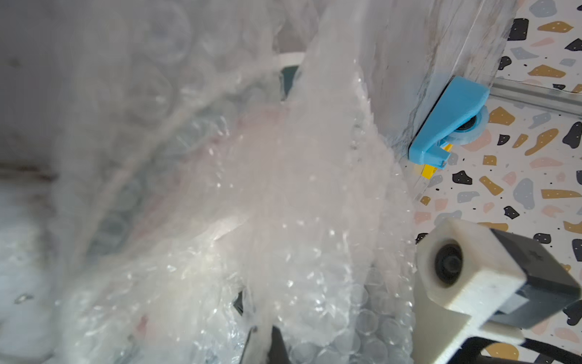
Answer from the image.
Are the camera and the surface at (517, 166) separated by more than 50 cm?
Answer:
yes
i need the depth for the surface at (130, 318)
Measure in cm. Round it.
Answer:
9 cm
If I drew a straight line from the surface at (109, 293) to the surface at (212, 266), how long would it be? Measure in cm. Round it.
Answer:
4 cm
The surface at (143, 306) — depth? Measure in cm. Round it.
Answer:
9 cm
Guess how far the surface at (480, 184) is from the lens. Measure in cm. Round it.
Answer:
63 cm
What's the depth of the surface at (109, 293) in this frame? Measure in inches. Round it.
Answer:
3 in
